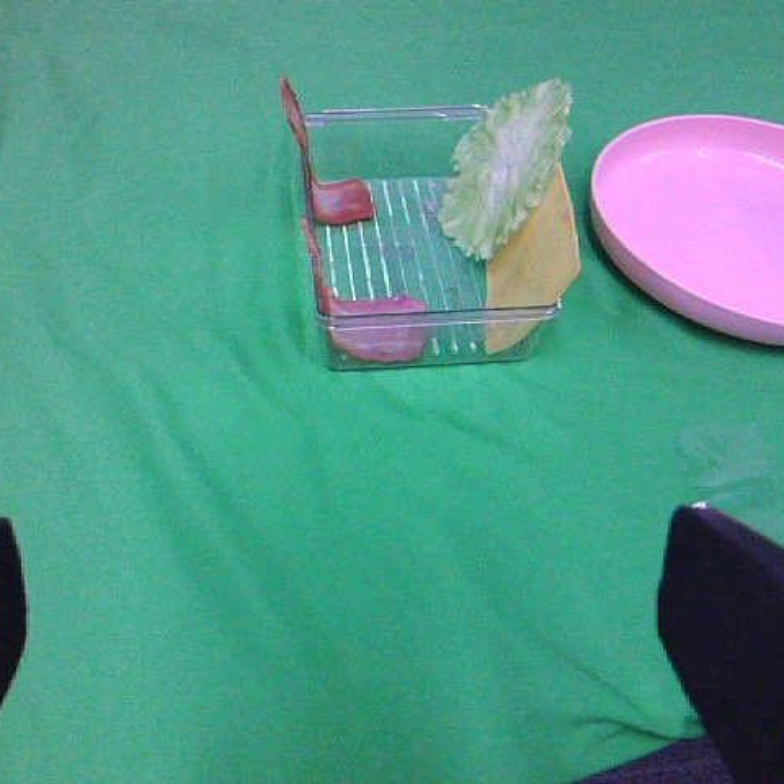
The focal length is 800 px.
Where would you grab the yellow cheese slice at [544, 260], its right or left side, to pull it out toward the nearest side edge of the image? right
In the camera's view, shifting the gripper which way, left or right, would narrow the sideways gap to the yellow cheese slice at [544, 260]? right
